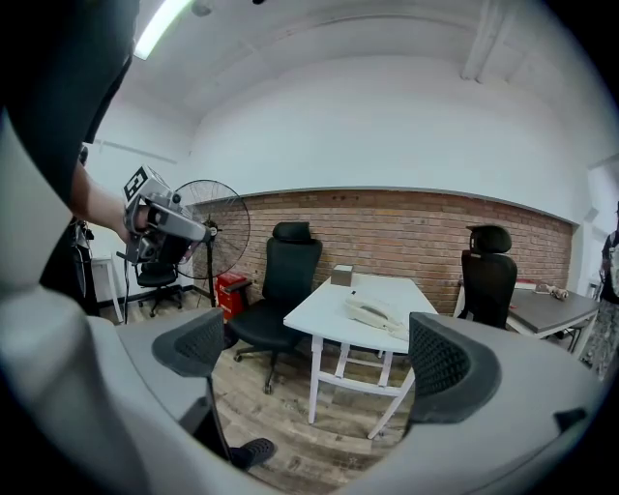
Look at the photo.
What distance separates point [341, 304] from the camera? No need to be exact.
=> 64 cm
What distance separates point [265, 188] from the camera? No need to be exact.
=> 133 cm
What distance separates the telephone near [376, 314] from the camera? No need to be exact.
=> 46 cm
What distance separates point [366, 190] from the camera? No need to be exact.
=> 114 cm
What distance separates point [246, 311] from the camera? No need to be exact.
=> 101 cm
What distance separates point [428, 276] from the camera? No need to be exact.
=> 98 cm
